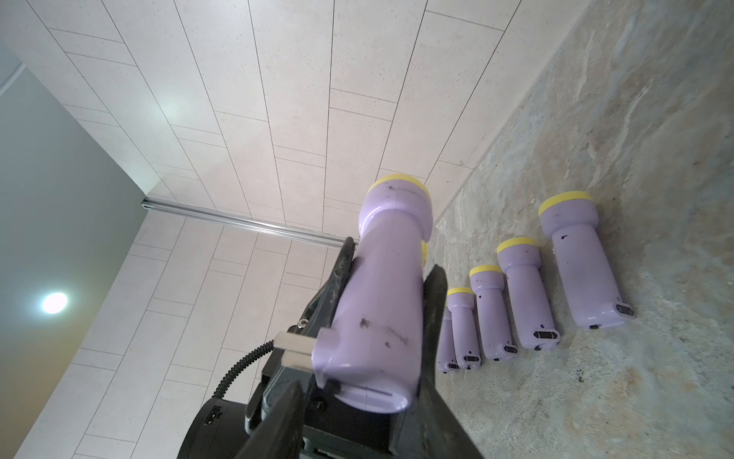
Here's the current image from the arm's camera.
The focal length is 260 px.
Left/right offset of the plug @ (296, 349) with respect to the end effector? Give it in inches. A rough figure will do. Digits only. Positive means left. 1
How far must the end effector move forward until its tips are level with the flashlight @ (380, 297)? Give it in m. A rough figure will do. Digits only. 0.03
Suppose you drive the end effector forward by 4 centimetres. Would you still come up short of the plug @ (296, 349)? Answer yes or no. no
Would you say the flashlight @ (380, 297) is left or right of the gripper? right
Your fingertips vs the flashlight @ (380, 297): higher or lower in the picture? lower
